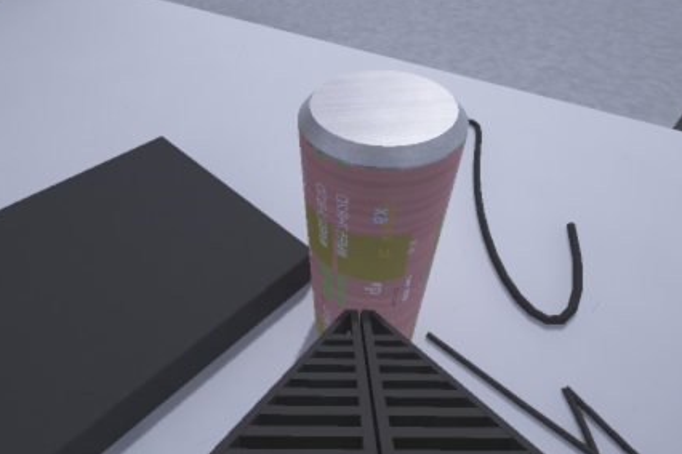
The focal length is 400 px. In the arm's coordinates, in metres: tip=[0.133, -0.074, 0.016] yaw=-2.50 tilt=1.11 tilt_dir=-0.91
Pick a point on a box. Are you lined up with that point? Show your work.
Box: pixel (48, 338)
Where the gripper would land if it went straight down: (352, 415)
Error right in the image ≈ -0.143 m
Error up in the image ≈ 0.028 m
Image right, in the arm's axes = (cos(yaw), sin(yaw)) = (cos(-2.50), sin(-2.50)) = (-0.801, -0.598)
Image up, in the arm's axes = (-sin(yaw), cos(yaw)) = (0.598, -0.801)
Move = error right × image right + error up × image up = -0.143 × (-0.801, -0.598) + 0.028 × (0.598, -0.801) = (0.131, 0.063) m
New position = tip + move = (0.133, -0.074) + (0.131, 0.063) = (0.264, -0.011) m
Distance to move = √(0.131² + 0.063²) = 0.145 m
Lined up (within 0.02 m)? 0.145 ≥ 0.02, so no
